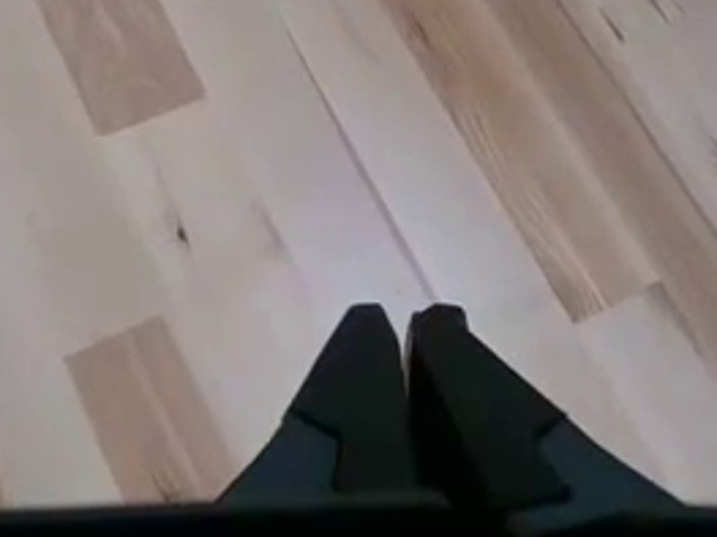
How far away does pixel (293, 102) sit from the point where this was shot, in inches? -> 13.9 inches.
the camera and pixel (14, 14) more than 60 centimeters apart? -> No.
